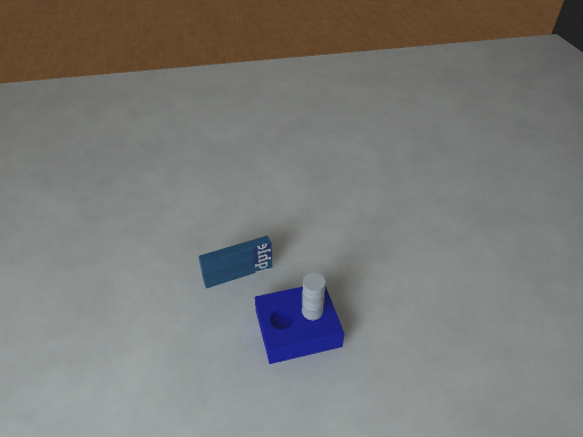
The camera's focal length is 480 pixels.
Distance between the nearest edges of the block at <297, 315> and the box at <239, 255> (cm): 3.8 cm
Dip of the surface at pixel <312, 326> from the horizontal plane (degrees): 1 deg
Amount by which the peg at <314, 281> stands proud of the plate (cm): 3.8 cm
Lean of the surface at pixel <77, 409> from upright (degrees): 90 deg
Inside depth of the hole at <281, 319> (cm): 0.7 cm
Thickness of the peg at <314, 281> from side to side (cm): 1.7 cm
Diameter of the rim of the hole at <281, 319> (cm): 1.9 cm
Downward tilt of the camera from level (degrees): 44 deg
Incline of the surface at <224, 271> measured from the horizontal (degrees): 90 deg
